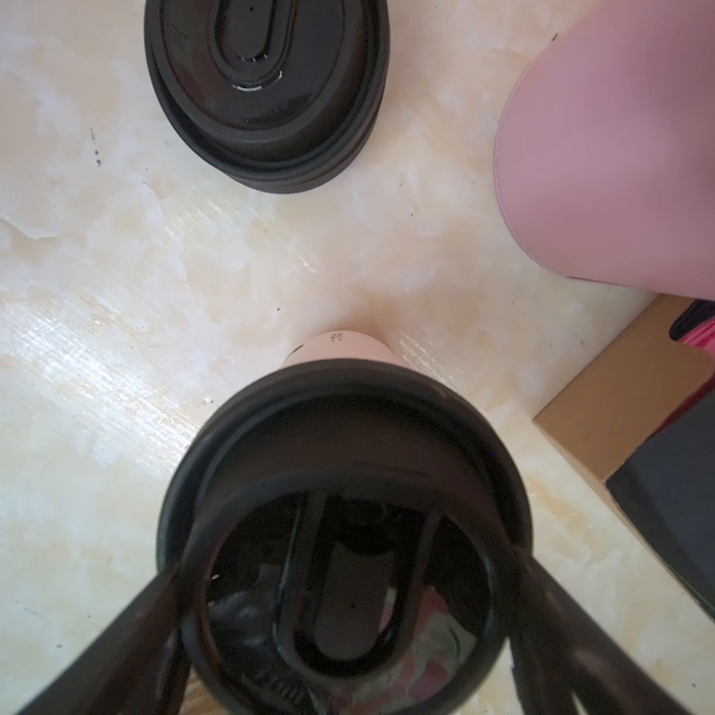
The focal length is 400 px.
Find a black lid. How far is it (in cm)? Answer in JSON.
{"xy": [270, 72], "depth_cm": 13.3}
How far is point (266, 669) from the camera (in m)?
0.09
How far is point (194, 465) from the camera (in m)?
0.09
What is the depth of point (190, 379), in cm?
19.9
